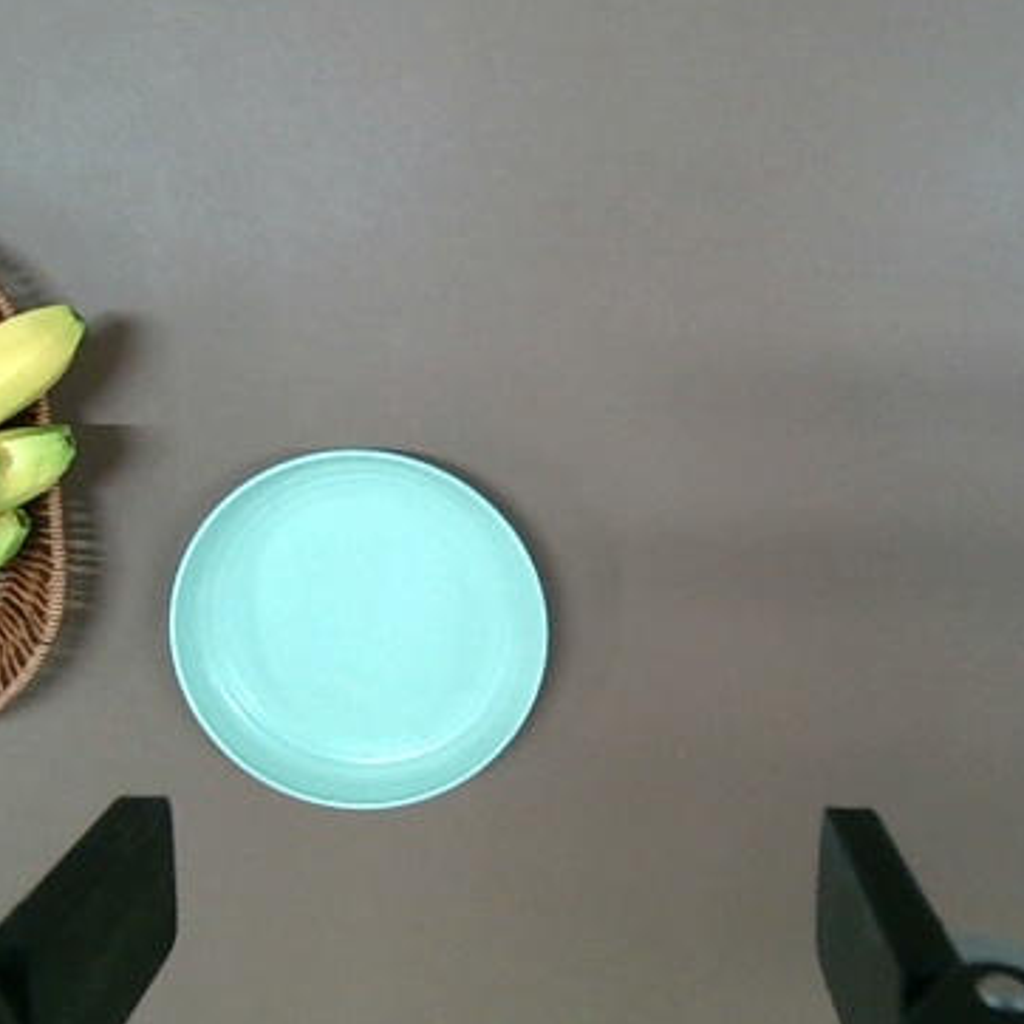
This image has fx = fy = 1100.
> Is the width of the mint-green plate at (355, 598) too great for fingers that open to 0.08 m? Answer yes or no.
Yes.
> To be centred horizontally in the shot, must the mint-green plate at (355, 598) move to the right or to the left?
Right.
